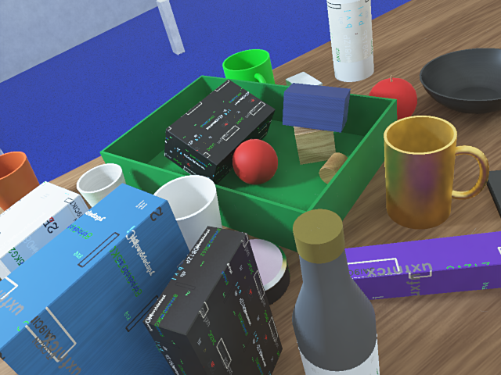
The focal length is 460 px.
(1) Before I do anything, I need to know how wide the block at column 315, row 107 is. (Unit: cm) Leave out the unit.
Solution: 6.5
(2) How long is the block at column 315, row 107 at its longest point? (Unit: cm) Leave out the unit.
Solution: 9.1
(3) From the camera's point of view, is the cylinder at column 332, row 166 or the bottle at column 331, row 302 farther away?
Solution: cylinder
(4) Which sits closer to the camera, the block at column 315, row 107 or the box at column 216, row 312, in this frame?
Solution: box
